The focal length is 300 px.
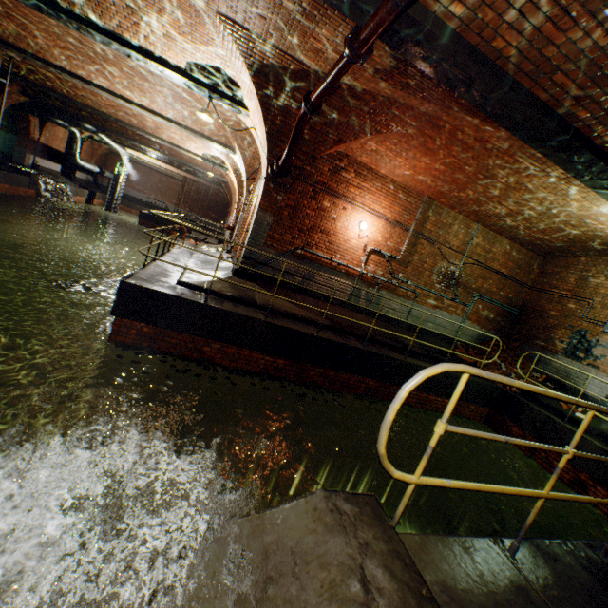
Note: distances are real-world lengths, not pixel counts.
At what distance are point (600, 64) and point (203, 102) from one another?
937cm

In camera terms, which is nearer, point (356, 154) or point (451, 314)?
point (356, 154)

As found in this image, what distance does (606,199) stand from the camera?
5289 mm

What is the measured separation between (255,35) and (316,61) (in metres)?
1.15

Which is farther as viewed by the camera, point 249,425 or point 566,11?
point 249,425

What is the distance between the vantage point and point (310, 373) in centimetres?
706

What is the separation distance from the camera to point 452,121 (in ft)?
17.7

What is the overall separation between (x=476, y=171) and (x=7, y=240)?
971 inches

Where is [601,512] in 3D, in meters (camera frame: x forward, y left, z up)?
(6.27, -6.14, -4.30)

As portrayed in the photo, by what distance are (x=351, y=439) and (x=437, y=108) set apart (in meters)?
7.45

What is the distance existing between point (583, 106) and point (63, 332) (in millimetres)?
17361

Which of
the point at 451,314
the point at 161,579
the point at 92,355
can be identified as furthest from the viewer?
the point at 92,355

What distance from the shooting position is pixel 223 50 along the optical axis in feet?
19.5

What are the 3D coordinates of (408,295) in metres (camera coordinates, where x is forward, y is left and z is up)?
(9.90, -3.42, 0.26)

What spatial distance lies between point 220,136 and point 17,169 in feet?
52.0

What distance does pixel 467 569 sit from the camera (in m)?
2.05

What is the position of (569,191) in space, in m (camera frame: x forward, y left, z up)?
(6.14, -5.37, 2.28)

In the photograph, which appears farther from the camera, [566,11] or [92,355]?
[92,355]

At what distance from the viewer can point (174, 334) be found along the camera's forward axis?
600cm

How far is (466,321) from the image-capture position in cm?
1084

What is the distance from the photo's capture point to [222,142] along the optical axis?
1174 centimetres

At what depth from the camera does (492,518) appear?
8.08m

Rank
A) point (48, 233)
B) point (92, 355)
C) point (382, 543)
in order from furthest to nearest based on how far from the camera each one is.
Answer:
point (48, 233), point (92, 355), point (382, 543)
